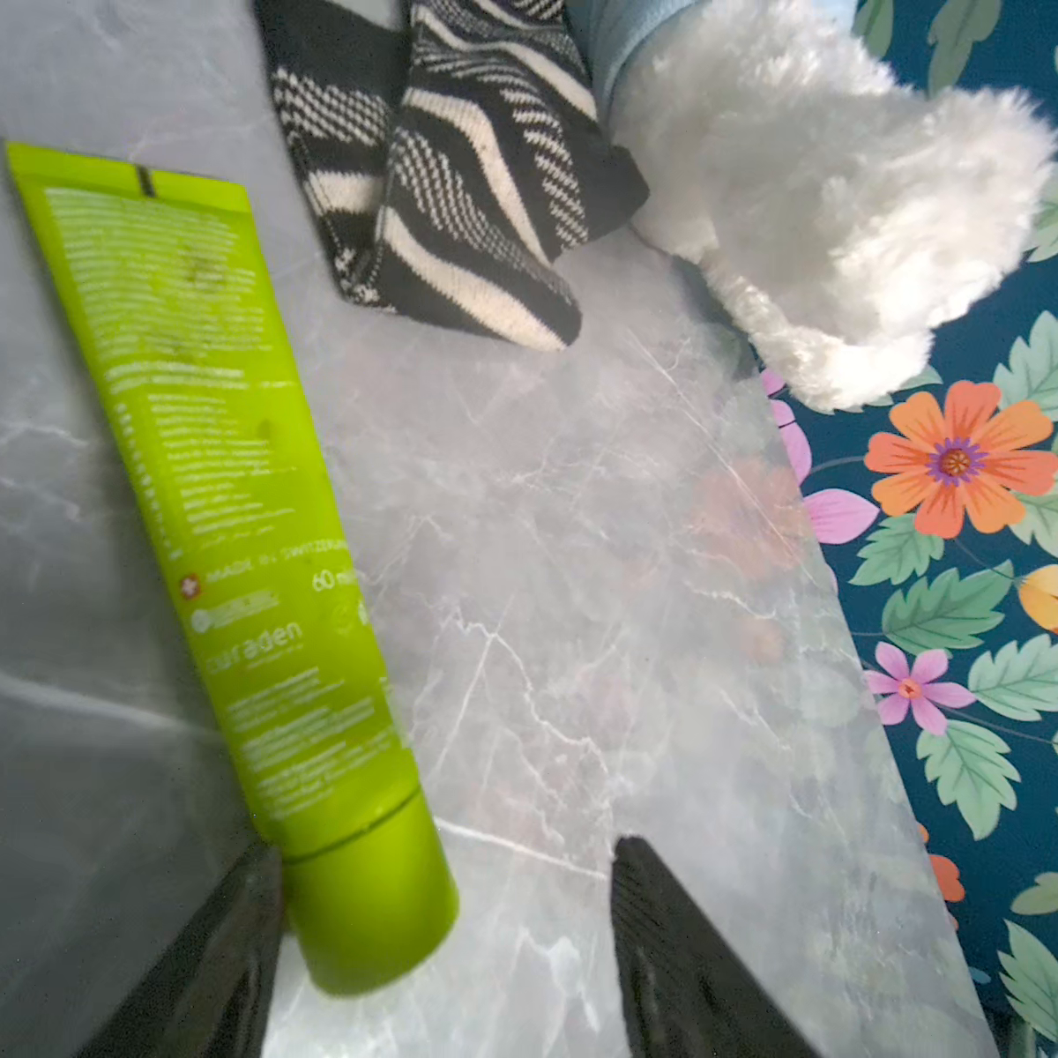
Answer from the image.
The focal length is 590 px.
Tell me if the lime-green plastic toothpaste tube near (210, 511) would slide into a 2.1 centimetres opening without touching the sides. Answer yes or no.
No.
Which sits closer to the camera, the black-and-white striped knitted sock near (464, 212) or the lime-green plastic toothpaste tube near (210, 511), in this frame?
lime-green plastic toothpaste tube
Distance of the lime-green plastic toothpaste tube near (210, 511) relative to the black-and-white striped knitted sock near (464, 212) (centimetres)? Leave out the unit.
12.1
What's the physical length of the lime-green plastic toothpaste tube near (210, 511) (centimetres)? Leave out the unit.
14.7
